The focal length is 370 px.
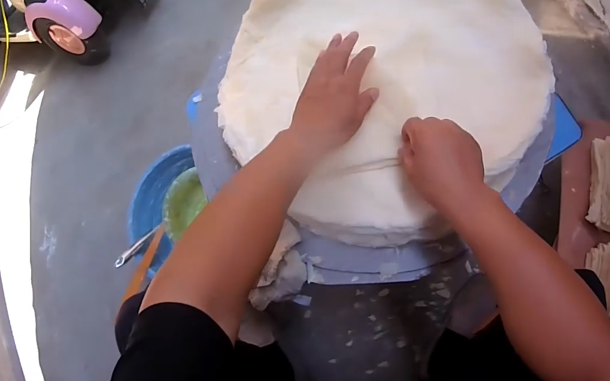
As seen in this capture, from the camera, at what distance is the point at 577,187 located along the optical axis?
590 mm

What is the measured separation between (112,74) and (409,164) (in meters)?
1.270

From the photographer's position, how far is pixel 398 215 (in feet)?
1.464

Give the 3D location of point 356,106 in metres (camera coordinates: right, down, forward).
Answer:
(0.064, -0.104, 0.449)

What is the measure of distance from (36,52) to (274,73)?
5.948 feet

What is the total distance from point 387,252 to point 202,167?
12.99 inches

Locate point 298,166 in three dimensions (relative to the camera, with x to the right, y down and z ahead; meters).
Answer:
(-0.007, -0.027, 0.412)

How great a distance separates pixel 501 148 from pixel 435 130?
100 mm

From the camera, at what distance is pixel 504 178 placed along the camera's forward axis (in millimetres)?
448

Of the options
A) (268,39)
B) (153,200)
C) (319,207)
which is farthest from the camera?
(153,200)

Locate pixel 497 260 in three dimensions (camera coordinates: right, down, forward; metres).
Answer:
(0.177, 0.073, 0.310)

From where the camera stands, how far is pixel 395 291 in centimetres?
80.0

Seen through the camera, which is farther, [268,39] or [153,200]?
[153,200]

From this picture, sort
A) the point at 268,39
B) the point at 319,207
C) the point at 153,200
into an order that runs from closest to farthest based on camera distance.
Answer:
the point at 319,207 → the point at 268,39 → the point at 153,200

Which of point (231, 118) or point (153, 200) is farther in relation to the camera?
point (153, 200)

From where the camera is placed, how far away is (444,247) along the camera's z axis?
483mm

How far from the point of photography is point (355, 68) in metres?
0.460

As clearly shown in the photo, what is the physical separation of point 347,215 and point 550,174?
2.184 feet

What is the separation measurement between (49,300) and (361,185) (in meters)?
1.093

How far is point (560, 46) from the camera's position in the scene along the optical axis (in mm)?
904

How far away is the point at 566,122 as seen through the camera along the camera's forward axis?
0.483 m

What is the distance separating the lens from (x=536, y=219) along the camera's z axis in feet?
2.501
